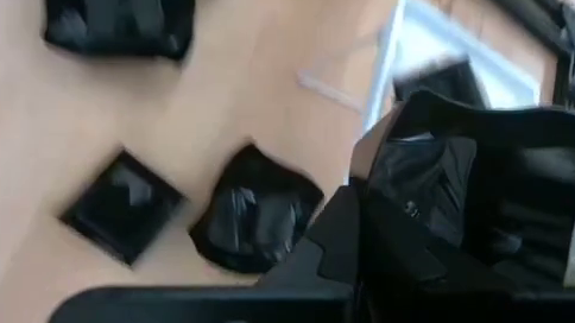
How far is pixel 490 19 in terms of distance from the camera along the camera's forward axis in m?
0.484

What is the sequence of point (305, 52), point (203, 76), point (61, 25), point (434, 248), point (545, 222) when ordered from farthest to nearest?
point (305, 52) → point (203, 76) → point (61, 25) → point (545, 222) → point (434, 248)

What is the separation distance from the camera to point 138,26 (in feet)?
0.856

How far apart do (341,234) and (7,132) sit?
27.5 centimetres

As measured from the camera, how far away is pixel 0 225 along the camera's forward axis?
0.860ft

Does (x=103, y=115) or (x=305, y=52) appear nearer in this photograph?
(x=103, y=115)

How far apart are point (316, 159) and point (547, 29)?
1.363 ft

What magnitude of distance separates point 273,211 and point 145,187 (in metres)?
0.095

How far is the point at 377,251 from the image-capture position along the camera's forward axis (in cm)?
7.8

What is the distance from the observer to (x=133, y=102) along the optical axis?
30.0 cm

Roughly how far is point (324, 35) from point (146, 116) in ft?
0.607

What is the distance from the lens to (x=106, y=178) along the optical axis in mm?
280

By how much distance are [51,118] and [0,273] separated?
0.104 m

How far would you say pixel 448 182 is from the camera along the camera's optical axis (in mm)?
125

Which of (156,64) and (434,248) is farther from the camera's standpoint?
(156,64)

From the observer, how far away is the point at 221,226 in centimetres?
28.1

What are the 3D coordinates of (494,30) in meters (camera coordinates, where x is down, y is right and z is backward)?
(-0.174, 0.275, -0.486)

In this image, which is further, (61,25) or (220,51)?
(220,51)

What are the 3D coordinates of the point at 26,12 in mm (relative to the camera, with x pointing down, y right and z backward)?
(-103, -180, -274)

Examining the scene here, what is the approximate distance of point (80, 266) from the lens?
279 millimetres

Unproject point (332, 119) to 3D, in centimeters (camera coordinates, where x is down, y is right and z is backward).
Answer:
(-4.1, 4.4, -37.1)

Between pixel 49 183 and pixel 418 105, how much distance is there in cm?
25.7

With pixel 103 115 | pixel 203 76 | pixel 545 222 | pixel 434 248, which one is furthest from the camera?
pixel 203 76
